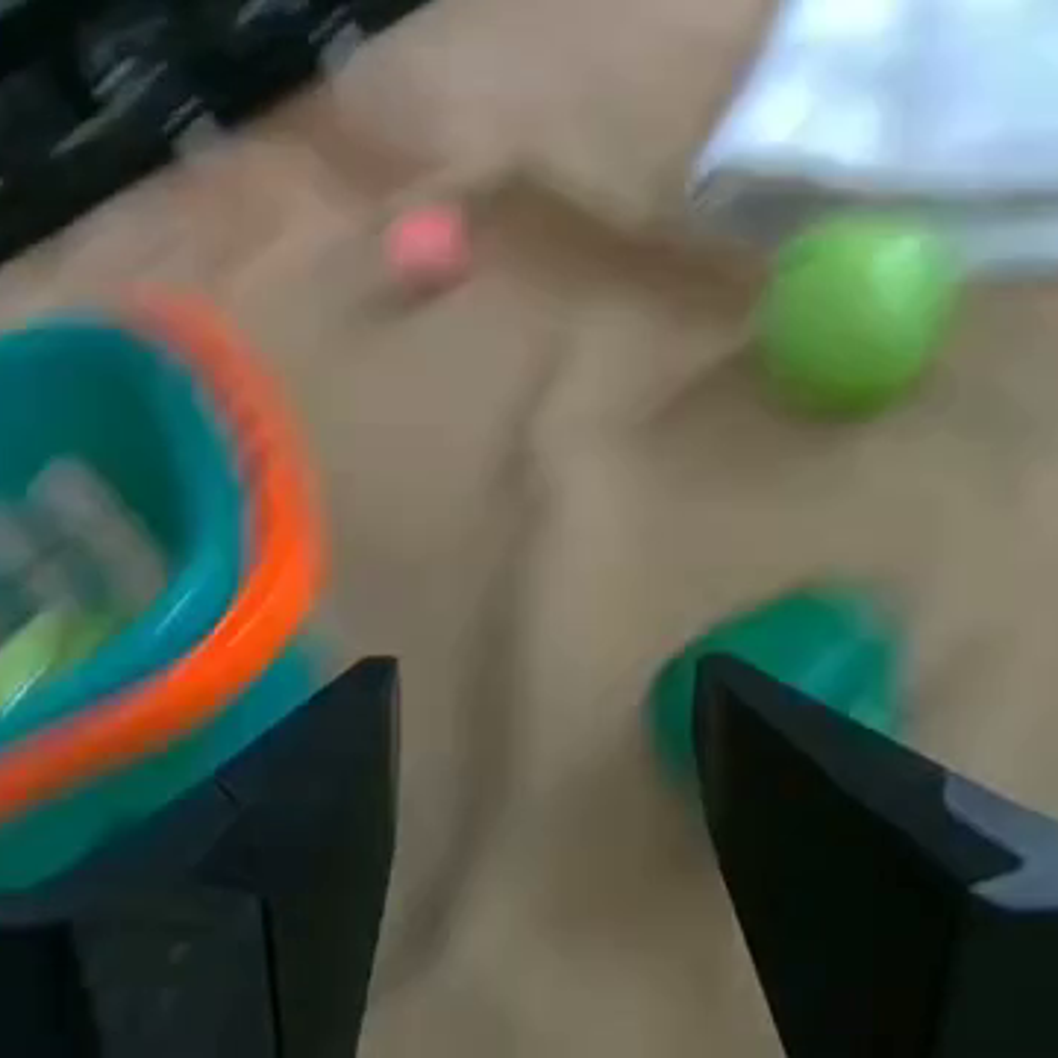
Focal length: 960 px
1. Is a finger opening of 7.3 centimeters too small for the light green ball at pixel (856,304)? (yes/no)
no
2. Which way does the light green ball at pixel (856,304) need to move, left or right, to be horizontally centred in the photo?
left
